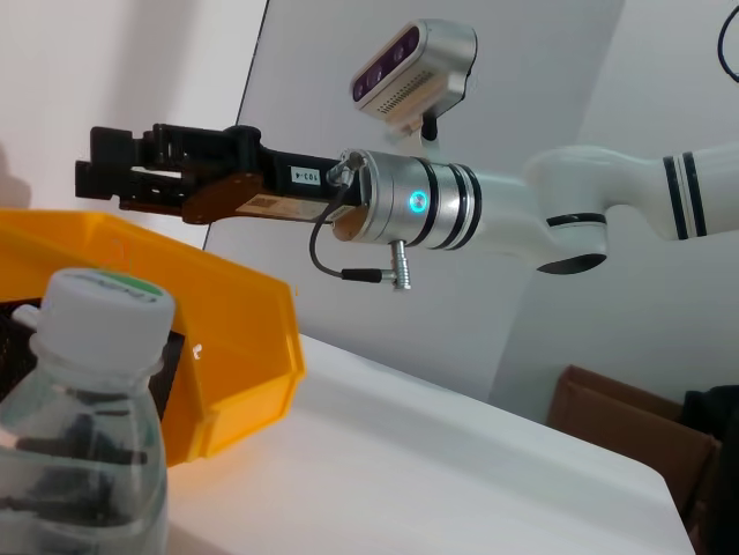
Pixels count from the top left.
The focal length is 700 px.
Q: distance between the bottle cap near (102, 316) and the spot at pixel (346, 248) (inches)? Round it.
Roughly 28 in.

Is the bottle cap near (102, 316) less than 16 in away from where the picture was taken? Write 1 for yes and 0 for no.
1

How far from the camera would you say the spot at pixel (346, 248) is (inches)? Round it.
I'd estimate 34 in.

